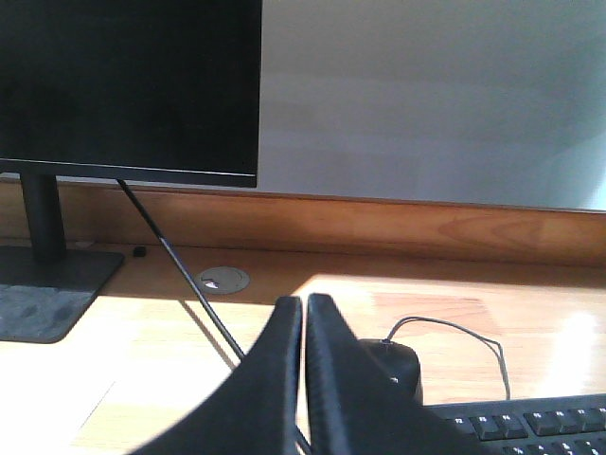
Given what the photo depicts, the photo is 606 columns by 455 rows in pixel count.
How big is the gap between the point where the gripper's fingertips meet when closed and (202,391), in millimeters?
319

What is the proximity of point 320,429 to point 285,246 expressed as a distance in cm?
59.1

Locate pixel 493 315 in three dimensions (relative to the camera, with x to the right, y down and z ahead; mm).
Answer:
(224, 120, 559)

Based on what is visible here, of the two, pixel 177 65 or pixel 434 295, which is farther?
pixel 434 295

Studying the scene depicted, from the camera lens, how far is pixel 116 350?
1.437 ft

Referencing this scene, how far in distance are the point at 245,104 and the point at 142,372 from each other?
0.828 ft

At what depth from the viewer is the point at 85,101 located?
16.62 inches

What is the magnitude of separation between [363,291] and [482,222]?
0.21 meters

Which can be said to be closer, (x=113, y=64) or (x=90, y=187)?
(x=113, y=64)

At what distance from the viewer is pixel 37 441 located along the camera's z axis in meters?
0.34

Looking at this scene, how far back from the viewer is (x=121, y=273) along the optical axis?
58.0 centimetres

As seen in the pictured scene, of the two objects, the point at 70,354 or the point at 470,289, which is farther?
the point at 470,289

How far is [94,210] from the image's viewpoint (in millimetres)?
646

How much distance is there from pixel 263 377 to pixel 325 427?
1.3cm

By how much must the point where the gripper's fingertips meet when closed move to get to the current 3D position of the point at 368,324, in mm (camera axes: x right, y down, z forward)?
(72, 94, 405)

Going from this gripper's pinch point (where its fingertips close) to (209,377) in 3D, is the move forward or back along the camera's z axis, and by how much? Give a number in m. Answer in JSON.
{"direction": "forward", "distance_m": 0.292}

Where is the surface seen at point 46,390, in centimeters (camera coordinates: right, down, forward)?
(-20.9, 14.3, 38.3)

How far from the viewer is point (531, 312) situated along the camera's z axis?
1.867 ft

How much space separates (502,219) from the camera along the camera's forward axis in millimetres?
661

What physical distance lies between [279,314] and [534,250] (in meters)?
0.67

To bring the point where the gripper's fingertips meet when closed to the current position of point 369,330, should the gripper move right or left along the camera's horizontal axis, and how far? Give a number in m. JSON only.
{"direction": "right", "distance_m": 0.071}

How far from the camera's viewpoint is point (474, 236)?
0.67 metres

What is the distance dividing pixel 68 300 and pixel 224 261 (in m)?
0.19

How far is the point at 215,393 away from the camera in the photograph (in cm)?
7.4

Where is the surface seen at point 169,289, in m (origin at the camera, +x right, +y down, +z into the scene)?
(-0.158, 0.089, 0.550)
